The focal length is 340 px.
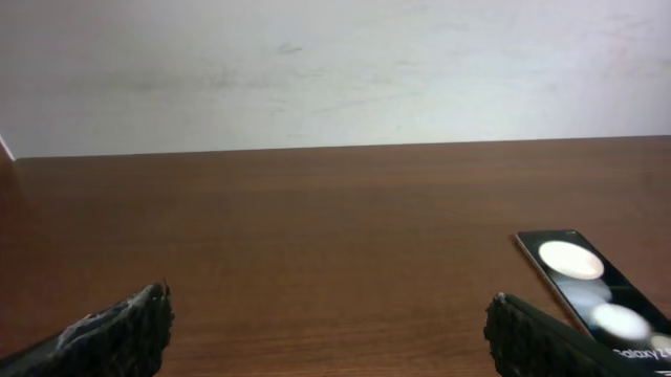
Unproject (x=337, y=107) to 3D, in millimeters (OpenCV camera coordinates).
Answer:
(1, -142, 591)

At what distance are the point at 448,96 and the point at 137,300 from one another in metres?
0.592

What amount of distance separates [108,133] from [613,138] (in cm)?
92.8

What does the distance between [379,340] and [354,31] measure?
1.477 ft

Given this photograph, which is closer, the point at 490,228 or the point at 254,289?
the point at 254,289

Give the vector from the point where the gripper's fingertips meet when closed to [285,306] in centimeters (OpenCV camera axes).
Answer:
(-4.5, 7.4, 21.7)

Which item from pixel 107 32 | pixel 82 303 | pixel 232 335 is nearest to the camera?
pixel 232 335

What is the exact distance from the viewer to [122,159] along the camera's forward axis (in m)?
0.604

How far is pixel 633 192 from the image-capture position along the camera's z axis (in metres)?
0.467

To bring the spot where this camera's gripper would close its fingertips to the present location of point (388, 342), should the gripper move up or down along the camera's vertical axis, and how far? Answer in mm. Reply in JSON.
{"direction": "down", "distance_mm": 92}

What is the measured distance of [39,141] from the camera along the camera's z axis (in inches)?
23.75

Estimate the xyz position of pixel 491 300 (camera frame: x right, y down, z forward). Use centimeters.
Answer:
(14.3, 10.2, 31.2)

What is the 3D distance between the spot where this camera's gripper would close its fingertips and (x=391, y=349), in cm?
20.5

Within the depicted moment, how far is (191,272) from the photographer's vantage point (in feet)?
1.155

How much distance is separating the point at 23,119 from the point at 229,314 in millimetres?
574

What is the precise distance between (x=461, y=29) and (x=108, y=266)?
583 millimetres

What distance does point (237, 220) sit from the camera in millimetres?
434

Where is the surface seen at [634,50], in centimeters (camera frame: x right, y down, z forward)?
(49.6, -23.0, 56.0)

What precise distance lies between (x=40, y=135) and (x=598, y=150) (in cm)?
98.4

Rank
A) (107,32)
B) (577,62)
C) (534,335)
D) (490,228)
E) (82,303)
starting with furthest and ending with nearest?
(577,62), (107,32), (490,228), (82,303), (534,335)

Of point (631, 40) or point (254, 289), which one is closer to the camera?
point (254, 289)

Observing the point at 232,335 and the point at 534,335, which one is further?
the point at 232,335

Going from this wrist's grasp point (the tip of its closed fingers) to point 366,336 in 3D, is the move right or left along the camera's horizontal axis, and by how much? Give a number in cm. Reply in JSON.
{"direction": "right", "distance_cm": 2.6}

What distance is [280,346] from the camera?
0.277 meters

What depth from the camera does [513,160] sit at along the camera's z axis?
1.842 feet

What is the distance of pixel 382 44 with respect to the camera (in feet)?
1.782

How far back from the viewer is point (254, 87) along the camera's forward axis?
56.9 centimetres
